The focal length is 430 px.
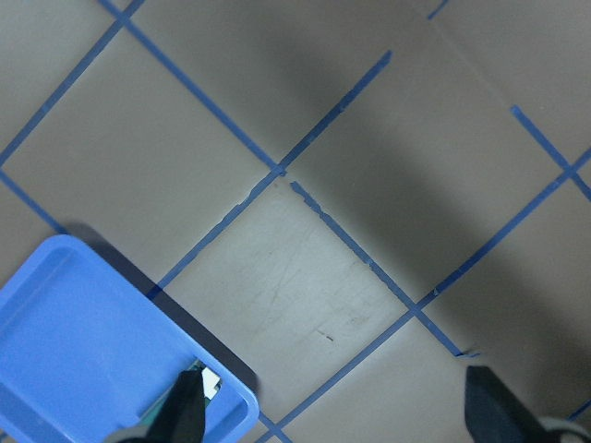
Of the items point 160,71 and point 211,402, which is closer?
point 160,71

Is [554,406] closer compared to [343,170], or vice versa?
[343,170]

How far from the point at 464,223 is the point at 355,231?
5.07 inches

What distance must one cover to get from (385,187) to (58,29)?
1.351 ft

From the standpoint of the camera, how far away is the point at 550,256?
51.2 centimetres

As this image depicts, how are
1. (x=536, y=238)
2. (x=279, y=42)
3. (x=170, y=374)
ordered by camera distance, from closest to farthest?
(x=279, y=42)
(x=536, y=238)
(x=170, y=374)

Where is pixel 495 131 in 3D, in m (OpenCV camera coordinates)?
(0.225, -0.105, 0.489)

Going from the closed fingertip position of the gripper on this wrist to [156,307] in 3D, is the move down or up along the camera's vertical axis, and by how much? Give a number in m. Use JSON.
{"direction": "down", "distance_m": 0.042}

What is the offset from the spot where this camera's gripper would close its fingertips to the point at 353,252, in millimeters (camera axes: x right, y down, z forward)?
(54, -22, 355)

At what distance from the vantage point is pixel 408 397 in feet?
1.79

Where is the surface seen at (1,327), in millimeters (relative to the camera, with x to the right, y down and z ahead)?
(-374, 131, 537)

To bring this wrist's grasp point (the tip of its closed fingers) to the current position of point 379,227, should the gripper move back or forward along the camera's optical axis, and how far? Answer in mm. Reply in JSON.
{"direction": "forward", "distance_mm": 350}

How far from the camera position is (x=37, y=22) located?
47.8cm

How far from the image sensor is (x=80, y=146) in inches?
19.69

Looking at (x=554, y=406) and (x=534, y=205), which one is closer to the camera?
(x=534, y=205)

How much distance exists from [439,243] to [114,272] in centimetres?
38.2

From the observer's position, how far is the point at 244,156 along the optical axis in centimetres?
49.9

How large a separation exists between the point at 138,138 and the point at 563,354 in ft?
1.91

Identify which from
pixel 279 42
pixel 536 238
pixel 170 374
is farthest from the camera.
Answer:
pixel 170 374

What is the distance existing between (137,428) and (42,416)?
13.4 centimetres

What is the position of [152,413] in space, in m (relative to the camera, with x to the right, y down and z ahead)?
(-0.179, 0.235, 0.526)

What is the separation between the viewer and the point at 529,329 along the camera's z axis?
1.732 feet

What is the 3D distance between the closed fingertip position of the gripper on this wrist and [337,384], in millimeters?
414

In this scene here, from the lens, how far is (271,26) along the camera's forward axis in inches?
18.68

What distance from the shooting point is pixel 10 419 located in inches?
21.15

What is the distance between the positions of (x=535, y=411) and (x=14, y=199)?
2.292ft

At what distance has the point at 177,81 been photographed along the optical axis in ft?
1.60
